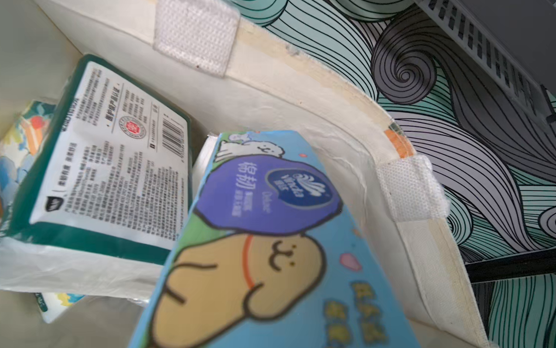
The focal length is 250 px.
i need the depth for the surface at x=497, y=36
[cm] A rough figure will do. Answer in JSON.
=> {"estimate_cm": 25}
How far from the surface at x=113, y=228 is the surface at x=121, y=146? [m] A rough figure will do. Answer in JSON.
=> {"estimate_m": 0.05}
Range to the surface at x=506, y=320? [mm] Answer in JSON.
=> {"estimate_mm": 495}
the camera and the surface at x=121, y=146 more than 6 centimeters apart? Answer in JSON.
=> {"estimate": true}
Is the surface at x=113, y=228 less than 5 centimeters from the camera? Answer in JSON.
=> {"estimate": false}
